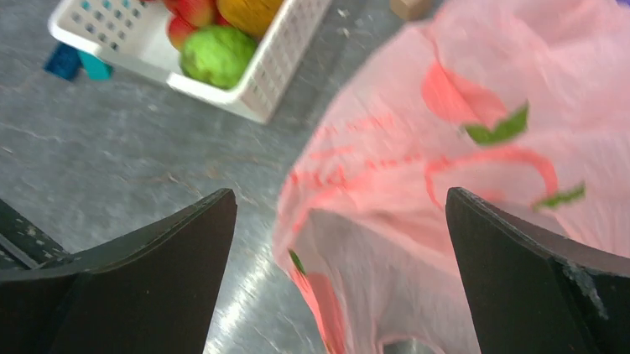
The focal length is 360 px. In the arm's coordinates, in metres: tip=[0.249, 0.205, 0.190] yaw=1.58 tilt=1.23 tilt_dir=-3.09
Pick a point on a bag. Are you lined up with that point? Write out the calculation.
Bag: pixel (511, 145)
Where the gripper would land if lowered straight down: (366, 236)
Offset right in the image ~ 0.089 m
Offset up in the image ~ 0.040 m
Image right, in the arm's axes = (cos(yaw), sin(yaw)) = (cos(1.58), sin(1.58)) = (-0.009, 1.000)
Image up, in the arm's axes = (-sin(yaw), cos(yaw)) = (-1.000, -0.009)
Move = offset right * image right + offset up * image up = 0.089 * (-0.009, 1.000) + 0.040 * (-1.000, -0.009) = (-0.041, 0.089) m
Goal = tip + move = (0.249, 0.205) + (-0.041, 0.089) = (0.208, 0.294) m
Length of the move = sqrt((-0.041)**2 + 0.089**2) = 0.098 m
Lined up (within 0.02 m)? 0.098 >= 0.02, so no
